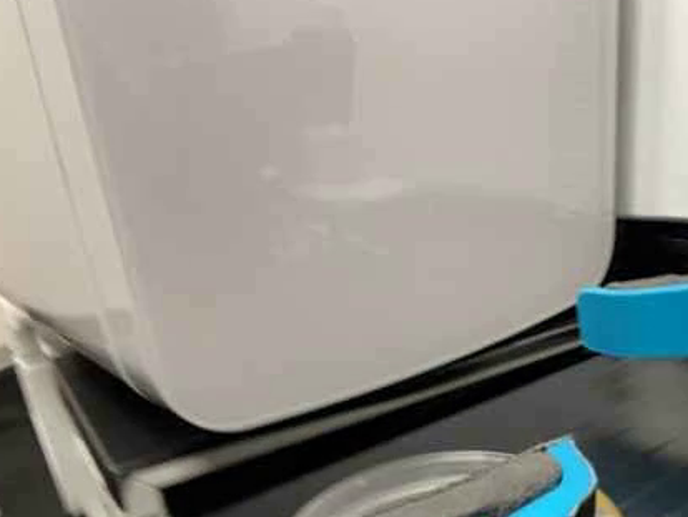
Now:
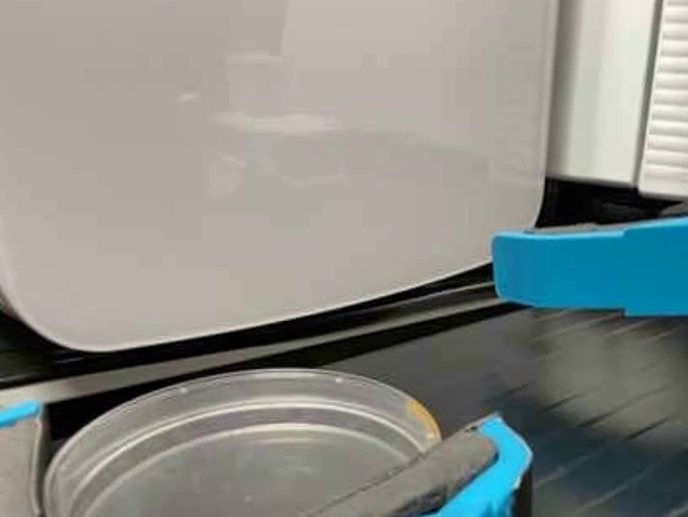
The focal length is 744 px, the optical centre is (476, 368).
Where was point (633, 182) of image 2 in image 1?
out of view
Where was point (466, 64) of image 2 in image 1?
[536, 126]
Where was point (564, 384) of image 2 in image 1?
[663, 427]
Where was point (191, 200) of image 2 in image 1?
[303, 285]
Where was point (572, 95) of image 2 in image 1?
[636, 137]
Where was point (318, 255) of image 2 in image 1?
[413, 319]
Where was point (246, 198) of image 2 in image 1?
[349, 277]
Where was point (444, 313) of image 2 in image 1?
[530, 359]
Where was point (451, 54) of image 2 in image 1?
[522, 119]
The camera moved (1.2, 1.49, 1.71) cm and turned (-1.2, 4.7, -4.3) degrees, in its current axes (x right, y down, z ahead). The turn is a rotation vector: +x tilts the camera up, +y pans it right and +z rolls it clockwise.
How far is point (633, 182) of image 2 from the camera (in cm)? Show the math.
Same point in image 1: out of view, so can't triangulate
Estimated depth ≈ 40.1 cm
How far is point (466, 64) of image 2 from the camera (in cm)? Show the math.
Same point in image 1: (536, 126)
Lens distortion: small
Corrected for the turn = (536, 126) rotated by (1.2, -4.7, 4.3) degrees = (494, 113)
Shift in y = 113 - 64 = 49 px
Pixels from centre = 113 - 368 = -255 px
Depth = (focal length * move down - pixels from centre * move ahead) / shift = (744 * 1.49 - (-255) * 1.71) / 49 = (1108.56 - (-436.05)) / 49 = 1544.61 / 49 = 31.5 cm
